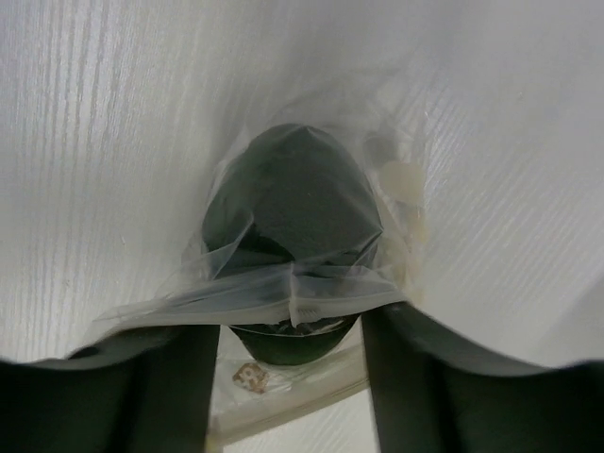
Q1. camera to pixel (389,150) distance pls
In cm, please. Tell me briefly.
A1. The depth of pixel (389,150) is 13.9 cm.

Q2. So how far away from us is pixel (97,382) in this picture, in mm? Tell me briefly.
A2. The distance between the lens and pixel (97,382) is 51 mm.

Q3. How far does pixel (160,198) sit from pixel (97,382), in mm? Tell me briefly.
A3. The direct distance between pixel (97,382) and pixel (160,198) works out to 106 mm.

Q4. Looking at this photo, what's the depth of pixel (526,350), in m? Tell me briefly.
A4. The range from the camera to pixel (526,350) is 0.187 m.

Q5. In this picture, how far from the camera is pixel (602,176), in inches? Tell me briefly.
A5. Seen from the camera, pixel (602,176) lies at a depth of 5.7 in.

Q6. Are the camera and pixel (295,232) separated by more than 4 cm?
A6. Yes

